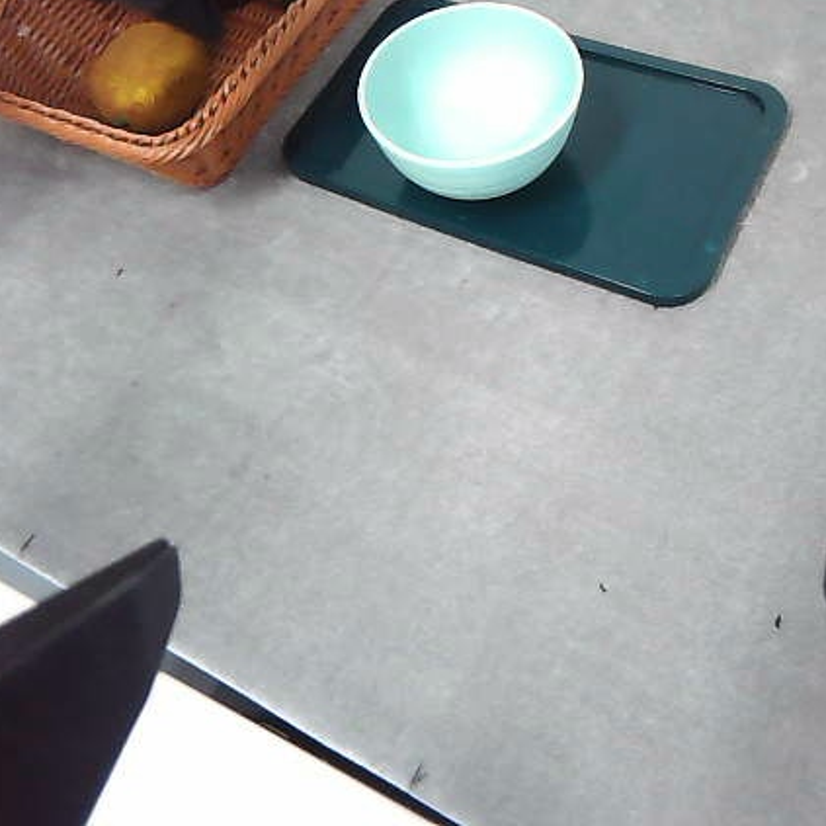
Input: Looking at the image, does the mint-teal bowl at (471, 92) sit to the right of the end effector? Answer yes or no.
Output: No.
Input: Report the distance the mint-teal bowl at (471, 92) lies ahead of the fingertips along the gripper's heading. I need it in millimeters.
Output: Roughly 431 mm ahead of the tips.
